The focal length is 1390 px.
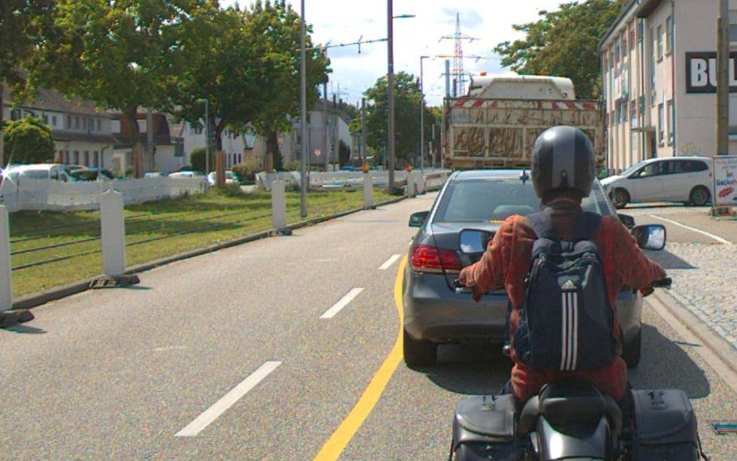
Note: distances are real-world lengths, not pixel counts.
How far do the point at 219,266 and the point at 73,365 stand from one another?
10375mm

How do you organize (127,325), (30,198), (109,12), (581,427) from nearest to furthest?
(581,427) < (127,325) < (30,198) < (109,12)

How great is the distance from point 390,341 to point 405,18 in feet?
193

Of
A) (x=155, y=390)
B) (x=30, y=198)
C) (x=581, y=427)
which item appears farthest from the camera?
(x=30, y=198)

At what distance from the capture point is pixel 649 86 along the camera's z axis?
58.3m

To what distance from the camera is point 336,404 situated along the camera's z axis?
30.1 ft

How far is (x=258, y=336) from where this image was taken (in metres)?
12.9

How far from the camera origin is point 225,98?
7408 cm

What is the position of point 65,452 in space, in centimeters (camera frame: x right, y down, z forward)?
(-164, 116, 796)

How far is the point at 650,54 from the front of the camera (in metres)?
58.1

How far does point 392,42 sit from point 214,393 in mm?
61260

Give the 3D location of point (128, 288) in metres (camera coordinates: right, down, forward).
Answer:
(-3.06, 0.70, 18.51)

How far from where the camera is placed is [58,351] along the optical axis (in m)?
12.5

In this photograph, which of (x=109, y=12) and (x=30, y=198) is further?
(x=109, y=12)

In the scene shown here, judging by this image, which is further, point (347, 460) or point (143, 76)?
point (143, 76)

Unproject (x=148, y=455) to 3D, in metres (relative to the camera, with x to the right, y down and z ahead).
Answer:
(-1.16, 1.14, 7.69)

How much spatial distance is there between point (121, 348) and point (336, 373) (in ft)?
8.86

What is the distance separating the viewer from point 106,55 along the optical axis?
55.3 metres

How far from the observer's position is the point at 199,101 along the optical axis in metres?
66.7

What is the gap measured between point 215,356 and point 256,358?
1.57ft

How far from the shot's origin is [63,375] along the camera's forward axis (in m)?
10.9

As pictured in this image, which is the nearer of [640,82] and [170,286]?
[170,286]

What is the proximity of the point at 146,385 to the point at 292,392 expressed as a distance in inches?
49.0
